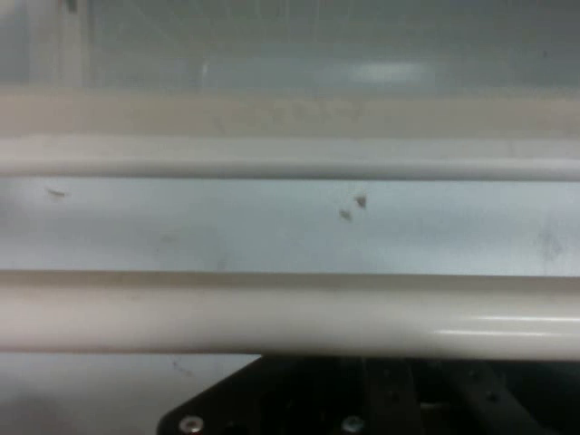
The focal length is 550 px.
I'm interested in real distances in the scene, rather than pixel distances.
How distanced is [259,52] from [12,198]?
0.168 m

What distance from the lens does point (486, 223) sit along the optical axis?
11.59 inches

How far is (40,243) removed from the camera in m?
0.291

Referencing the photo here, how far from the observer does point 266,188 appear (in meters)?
0.303

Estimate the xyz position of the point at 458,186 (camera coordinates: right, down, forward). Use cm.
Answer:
(9.2, -1.7, 30.4)

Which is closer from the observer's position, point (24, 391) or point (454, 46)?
point (24, 391)

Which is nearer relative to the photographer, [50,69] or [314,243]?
[314,243]

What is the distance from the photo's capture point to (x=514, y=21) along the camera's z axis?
0.346 m

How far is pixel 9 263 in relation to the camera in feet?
0.945

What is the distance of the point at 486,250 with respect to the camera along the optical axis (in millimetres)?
289

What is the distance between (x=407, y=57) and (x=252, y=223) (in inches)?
5.89

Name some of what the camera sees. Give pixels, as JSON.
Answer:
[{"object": "handle", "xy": [290, 312]}]

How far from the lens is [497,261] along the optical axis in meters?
0.286

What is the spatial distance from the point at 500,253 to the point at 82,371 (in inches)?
8.56

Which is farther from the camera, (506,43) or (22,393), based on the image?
(506,43)

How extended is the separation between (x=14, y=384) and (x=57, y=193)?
10.0 cm

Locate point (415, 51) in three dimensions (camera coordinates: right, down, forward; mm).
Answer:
(79, -105, 348)

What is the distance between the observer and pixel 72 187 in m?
0.302
